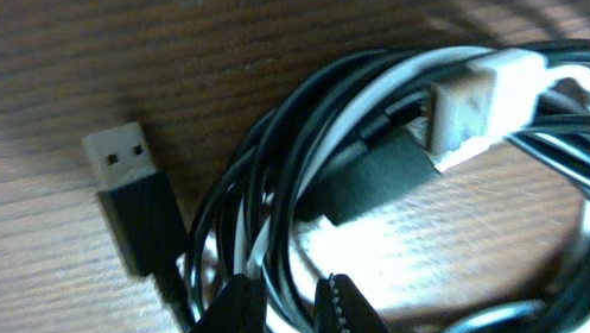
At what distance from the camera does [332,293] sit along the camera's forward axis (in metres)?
0.083

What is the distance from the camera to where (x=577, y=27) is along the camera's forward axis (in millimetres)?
94

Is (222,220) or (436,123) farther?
(222,220)

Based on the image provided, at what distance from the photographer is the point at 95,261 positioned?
0.346 ft

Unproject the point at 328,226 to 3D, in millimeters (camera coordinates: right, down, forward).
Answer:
(9, 17, 110)

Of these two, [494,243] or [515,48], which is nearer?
[515,48]

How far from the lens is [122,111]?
3.49 inches

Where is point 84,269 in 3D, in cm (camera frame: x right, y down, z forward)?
(-5.8, 2.8, 10.6)

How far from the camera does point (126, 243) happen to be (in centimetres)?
8.4

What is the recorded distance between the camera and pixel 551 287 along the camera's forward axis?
0.428 ft

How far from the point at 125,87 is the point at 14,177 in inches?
1.44

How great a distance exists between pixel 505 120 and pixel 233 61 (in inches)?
2.37

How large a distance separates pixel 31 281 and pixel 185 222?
1.85 inches

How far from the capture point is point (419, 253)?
0.118m

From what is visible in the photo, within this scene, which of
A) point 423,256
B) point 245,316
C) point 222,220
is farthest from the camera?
point 423,256

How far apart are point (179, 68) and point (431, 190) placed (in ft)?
0.243

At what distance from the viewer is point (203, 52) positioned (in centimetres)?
8.6

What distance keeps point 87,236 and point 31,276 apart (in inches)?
0.84

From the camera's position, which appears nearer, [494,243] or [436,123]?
[436,123]

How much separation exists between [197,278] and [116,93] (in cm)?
4.9

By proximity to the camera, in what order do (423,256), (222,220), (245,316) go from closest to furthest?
(245,316), (222,220), (423,256)

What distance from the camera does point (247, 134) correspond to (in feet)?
0.305

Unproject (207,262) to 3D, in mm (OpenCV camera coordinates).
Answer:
(-24, 26, 104)
